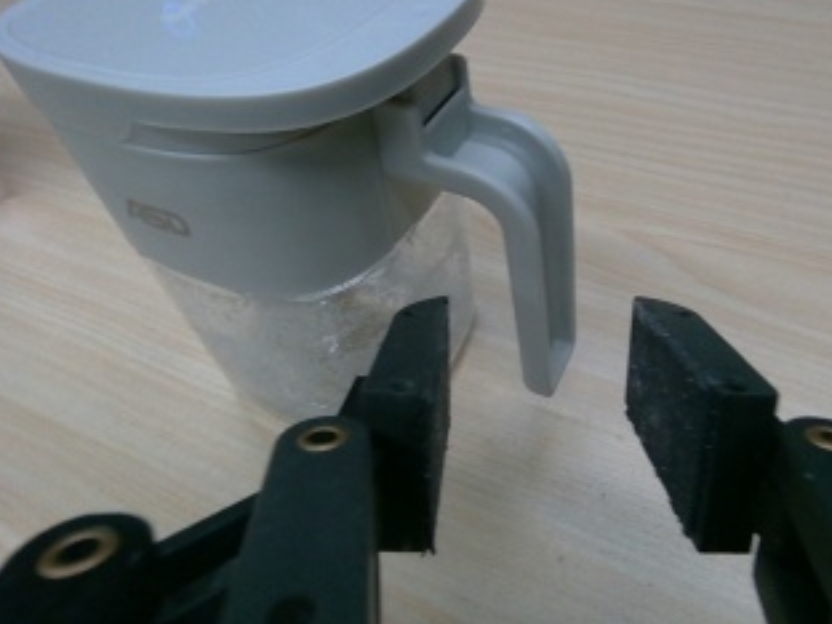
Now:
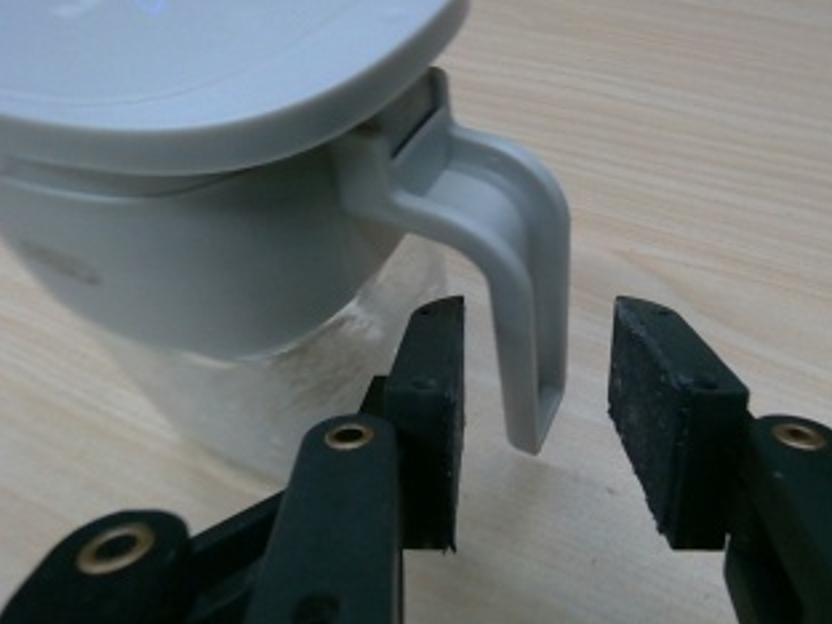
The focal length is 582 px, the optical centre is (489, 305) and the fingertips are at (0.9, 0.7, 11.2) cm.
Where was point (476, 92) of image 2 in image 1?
[496, 93]
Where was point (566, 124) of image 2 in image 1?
[579, 119]
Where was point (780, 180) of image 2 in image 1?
[780, 164]
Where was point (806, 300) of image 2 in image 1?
[803, 271]
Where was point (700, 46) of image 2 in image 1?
[705, 46]
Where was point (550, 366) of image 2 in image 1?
[560, 319]
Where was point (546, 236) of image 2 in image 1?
[551, 192]
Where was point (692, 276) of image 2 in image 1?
[694, 251]
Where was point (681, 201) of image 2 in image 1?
[685, 185]
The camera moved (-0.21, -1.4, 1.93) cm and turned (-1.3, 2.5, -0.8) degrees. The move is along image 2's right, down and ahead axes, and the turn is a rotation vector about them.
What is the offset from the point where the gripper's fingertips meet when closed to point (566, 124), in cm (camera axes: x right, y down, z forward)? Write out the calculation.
In image 1: (579, 119)
Lens distortion: small
Corrected for the turn = (579, 119) rotated by (1.3, -2.5, 0.8) degrees = (556, 107)
Shift in y = 107 - 124 = -17 px
Pixels from centre = 107 - 305 = -198 px
Depth = (focal length × move down - pixels from centre × move ahead) / shift = (582 × (-1.4) - (-198) × 1.93) / (-17) = (-814.8 - (-382.14)) / (-17) = -432.66 / (-17) = 25.5 cm
Right of the camera = (x - centre x) × depth / focal length = (566 - 489) × 25.5 / 582 = 3.4 cm
Down from the camera = (y - centre y) × depth / focal length = (124 - 305) × 25.5 / 582 = -7.9 cm
From the fingertips = (right, down, depth) - fingertips = (3.4, -7.9, 25.5) - (0.9, 0.7, 11.2) = (2.5, -8.6, 14.3) cm
Between the fingers? no
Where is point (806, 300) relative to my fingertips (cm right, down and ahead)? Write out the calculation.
In image 1: (803, 271)
Lens distortion: small
Corrected for the turn = (803, 271) rotated by (1.3, -2.5, 0.8) degrees = (772, 263)
Shift in y = 263 - 300 = -37 px
Pixels from centre = 263 - 305 = -42 px
Depth = (focal length × move down - pixels from centre × move ahead) / shift = (582 × (-1.4) - (-42) × 1.93) / (-37) = (-814.8 - (-81.06)) / (-37) = -733.74 / (-37) = 19.8 cm
Right of the camera = (x - centre x) × depth / focal length = (806 - 489) × 19.8 / 582 = 10.8 cm
Down from the camera = (y - centre y) × depth / focal length = (300 - 305) × 19.8 / 582 = -0.2 cm
From the fingertips = (right, down, depth) - fingertips = (10.8, -0.2, 19.8) - (0.9, 0.7, 11.2) = (9.9, -0.9, 8.6) cm
Between the fingers? no
